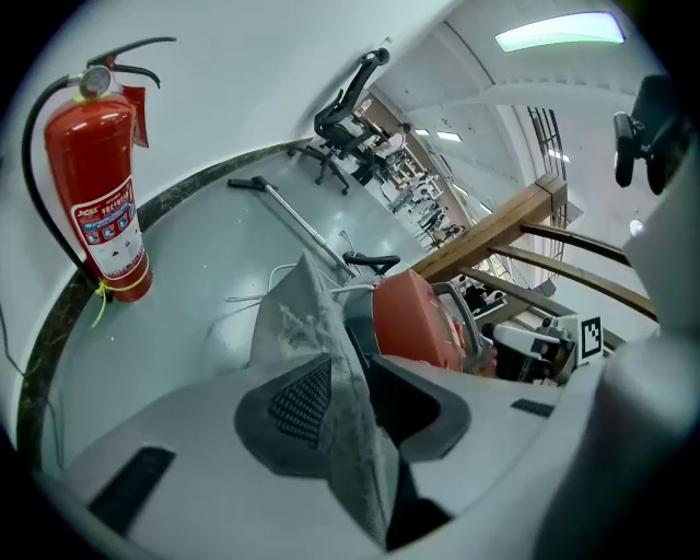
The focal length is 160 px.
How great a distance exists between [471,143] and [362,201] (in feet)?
12.115

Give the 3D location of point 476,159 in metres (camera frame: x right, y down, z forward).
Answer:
(3.265, -2.981, 3.044)

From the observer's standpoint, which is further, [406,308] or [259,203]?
[259,203]

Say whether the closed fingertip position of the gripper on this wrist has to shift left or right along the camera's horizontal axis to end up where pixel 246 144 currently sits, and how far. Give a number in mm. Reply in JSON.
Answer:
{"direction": "left", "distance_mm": 496}

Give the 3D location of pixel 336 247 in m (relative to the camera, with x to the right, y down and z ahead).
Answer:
(-0.069, -0.163, 0.947)

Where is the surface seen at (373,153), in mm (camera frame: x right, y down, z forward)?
(215, -1039, 1207)

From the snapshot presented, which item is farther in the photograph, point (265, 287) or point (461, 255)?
point (461, 255)

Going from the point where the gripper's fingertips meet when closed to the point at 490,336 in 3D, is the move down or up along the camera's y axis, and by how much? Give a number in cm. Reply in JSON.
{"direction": "down", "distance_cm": 3.0}

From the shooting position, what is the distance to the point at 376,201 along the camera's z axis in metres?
2.447

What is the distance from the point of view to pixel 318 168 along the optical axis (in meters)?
1.478

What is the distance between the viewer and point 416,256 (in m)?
2.335

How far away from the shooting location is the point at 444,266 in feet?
2.899

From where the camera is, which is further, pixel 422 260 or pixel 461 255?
pixel 422 260

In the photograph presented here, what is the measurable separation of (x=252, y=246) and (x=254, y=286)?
15.9cm

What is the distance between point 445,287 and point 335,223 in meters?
0.957

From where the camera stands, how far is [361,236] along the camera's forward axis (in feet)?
4.230

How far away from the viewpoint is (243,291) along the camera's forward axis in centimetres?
45.3

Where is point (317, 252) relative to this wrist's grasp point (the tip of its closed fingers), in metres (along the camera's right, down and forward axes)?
(-0.157, -0.170, 0.685)

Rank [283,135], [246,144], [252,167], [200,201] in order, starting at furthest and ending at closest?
1. [283,135]
2. [252,167]
3. [246,144]
4. [200,201]

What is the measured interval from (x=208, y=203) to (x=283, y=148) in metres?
0.997

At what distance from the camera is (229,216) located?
0.528 metres

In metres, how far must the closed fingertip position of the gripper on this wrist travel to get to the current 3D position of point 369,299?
0.119

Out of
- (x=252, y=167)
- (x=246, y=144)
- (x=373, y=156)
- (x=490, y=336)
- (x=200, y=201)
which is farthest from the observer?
(x=373, y=156)

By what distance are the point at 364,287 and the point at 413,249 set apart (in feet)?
8.176

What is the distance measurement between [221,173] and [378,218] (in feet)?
5.694

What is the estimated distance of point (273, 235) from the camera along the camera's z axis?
25.59 inches

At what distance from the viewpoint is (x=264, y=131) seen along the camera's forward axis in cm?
64.5
